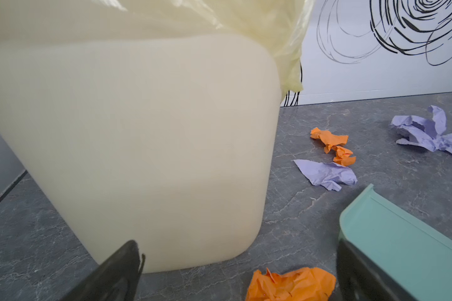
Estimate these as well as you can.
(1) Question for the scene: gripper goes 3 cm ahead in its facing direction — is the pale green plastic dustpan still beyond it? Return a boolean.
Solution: True
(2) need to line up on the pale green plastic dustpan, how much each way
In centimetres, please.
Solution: 20.6 cm to the right / 12.5 cm down.
